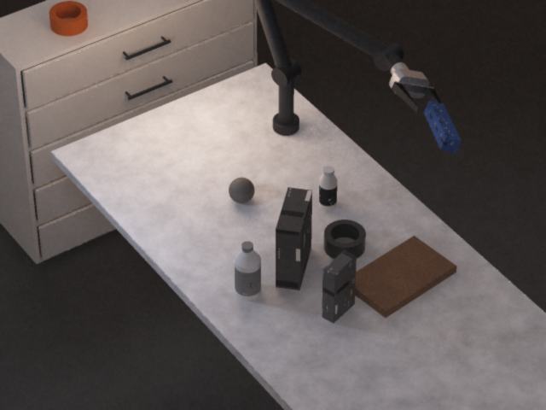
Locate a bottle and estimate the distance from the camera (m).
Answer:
(247, 272), 5.045 m

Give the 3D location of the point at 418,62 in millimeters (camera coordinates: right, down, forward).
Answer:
(515, -503, 7025)

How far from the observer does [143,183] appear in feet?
17.906

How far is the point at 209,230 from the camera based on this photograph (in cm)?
531.3

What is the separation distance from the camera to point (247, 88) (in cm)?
577.6

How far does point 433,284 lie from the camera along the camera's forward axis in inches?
202.38

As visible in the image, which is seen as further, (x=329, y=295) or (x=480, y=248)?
(x=480, y=248)

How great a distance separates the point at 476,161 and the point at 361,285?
160.4 centimetres

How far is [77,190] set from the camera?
20.150ft

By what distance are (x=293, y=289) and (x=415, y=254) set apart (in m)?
0.342

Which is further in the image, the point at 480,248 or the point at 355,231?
the point at 480,248

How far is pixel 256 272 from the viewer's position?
505.4 centimetres

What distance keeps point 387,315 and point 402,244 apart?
0.827 ft

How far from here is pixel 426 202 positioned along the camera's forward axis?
646.2 centimetres

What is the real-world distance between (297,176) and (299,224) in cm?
47.3

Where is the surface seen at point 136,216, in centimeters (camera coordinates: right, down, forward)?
(-36.9, 3.1, 535.4)

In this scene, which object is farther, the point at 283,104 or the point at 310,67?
the point at 310,67

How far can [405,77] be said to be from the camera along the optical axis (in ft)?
17.301
